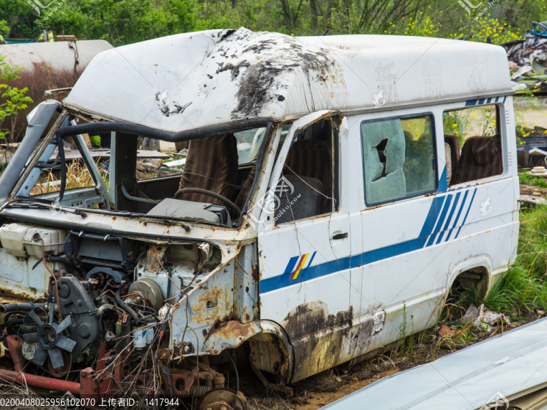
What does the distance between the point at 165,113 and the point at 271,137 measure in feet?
2.76

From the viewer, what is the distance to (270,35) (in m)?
7.84

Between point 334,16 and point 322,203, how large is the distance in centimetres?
2456

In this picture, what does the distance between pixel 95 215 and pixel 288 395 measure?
191cm

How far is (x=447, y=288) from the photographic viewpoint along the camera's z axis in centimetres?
937

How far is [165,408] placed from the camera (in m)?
6.85

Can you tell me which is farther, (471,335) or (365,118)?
(471,335)

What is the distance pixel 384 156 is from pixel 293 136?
58.3 inches

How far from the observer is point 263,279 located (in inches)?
268

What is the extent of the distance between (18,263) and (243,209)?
189 cm

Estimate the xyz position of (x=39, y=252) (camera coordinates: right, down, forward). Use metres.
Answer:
(-1.49, 0.30, 7.36)

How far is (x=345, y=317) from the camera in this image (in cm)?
788

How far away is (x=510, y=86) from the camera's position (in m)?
10.4

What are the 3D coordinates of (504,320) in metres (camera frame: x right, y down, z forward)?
(2.13, 1.07, 10.71)

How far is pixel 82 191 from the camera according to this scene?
942cm

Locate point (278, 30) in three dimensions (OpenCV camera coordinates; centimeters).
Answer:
(14, -502, 3332)

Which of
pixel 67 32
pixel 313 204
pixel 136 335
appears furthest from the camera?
pixel 67 32

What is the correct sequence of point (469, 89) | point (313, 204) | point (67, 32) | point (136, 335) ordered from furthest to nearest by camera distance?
point (67, 32) > point (469, 89) > point (313, 204) > point (136, 335)

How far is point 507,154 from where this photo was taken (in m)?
10.3

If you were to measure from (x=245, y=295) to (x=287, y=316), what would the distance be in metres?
0.52

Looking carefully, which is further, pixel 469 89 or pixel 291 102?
pixel 469 89

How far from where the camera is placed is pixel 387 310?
27.7 ft

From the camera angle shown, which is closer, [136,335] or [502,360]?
[136,335]
